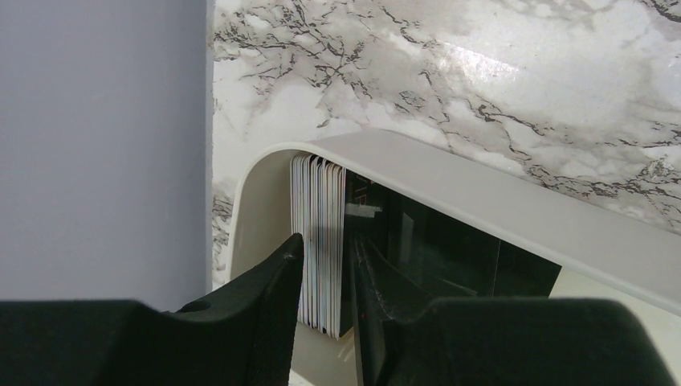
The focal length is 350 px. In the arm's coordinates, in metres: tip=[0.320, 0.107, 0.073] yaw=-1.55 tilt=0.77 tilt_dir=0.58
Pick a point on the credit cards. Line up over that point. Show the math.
Credit cards: at (320, 201)
Spot straight below the gripper: (329, 239)
Gap right in the picture ≈ -0.005 m
Gap up in the picture ≈ 0.017 m
Picture right, in the arm's axes = (cos(yaw), sin(yaw)) = (cos(-1.55), sin(-1.55)) = (0.021, -1.000)
Picture up, in the arm's axes = (-sin(yaw), cos(yaw)) = (1.000, 0.021)
Move = gap right * picture right + gap up * picture up = -0.005 * (0.021, -1.000) + 0.017 * (1.000, 0.021) = (0.017, 0.005) m
Target = tip + move = (0.320, 0.107) + (0.017, 0.005) = (0.337, 0.112) m
Length of the move = sqrt(0.017^2 + 0.005^2) = 0.018 m
Already lined up (within 0.02 m)? 0.018 < 0.02, so yes
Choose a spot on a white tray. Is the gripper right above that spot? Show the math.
White tray: at (482, 193)
Spot straight below the gripper: (329, 239)
Gap right in the picture ≈ 0.059 m
Gap up in the picture ≈ 0.025 m
Picture right, in the arm's axes = (cos(yaw), sin(yaw)) = (cos(-1.55), sin(-1.55)) = (0.021, -1.000)
Picture up, in the arm's axes = (-sin(yaw), cos(yaw)) = (1.000, 0.021)
Move = gap right * picture right + gap up * picture up = 0.059 * (0.021, -1.000) + 0.025 * (1.000, 0.021) = (0.026, -0.058) m
Target = tip + move = (0.320, 0.107) + (0.026, -0.058) = (0.346, 0.049) m
Length of the move = sqrt(0.026^2 + (-0.058)^2) = 0.064 m
Lined up (within 0.02 m)? 0.064 >= 0.02, so no
